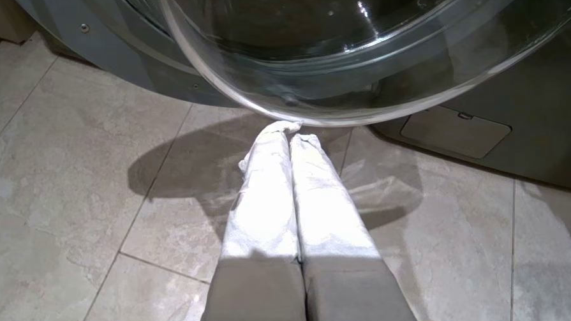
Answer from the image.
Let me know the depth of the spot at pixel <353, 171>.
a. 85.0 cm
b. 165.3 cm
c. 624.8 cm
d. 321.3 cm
a
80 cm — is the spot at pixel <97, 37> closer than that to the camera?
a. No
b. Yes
b
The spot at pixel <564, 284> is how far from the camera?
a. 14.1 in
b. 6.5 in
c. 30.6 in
c
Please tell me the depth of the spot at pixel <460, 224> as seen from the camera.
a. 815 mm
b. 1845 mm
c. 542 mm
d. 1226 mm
a
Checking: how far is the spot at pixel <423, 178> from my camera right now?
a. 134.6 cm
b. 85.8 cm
b
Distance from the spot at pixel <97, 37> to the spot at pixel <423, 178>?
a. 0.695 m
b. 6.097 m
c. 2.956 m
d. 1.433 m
a
